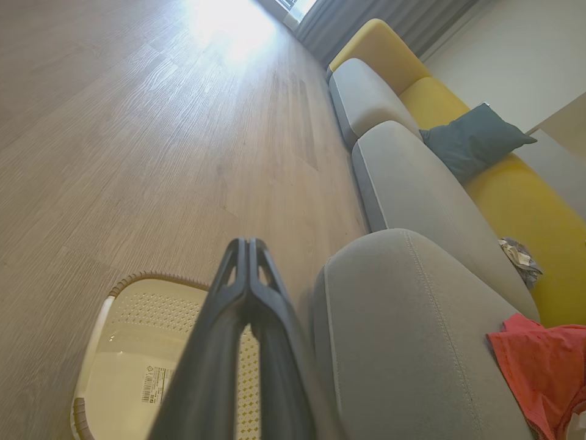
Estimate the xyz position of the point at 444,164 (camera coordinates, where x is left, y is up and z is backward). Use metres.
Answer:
(-0.823, 0.305, -1.741)

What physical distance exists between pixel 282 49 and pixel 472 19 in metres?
2.091

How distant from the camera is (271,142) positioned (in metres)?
1.272

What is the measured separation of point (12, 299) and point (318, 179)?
1149mm

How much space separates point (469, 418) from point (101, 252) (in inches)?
25.01

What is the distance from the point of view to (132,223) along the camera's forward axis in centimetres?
59.5

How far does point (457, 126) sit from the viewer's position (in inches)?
75.46

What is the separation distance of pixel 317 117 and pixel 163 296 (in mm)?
1693

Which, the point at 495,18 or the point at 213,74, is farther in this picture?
the point at 495,18

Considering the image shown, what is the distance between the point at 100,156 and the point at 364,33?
2703mm

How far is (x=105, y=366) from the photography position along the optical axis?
1.376 ft

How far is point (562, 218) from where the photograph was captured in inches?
54.85

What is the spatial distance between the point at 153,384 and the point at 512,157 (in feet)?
6.552

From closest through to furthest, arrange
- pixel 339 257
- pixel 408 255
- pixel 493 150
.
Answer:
pixel 408 255, pixel 339 257, pixel 493 150

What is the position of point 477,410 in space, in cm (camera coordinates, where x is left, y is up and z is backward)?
(-25.5, -26.4, -44.4)

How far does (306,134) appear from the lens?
1599mm

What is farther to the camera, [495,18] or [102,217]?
[495,18]

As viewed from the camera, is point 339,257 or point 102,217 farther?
point 339,257

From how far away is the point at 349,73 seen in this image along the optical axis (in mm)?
2401

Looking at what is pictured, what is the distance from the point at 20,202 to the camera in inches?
18.13

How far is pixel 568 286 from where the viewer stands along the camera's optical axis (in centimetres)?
123.7

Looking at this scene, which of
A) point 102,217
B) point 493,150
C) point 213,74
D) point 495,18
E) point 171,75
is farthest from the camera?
point 495,18

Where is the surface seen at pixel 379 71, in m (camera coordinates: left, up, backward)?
(-0.764, 1.329, -2.734)
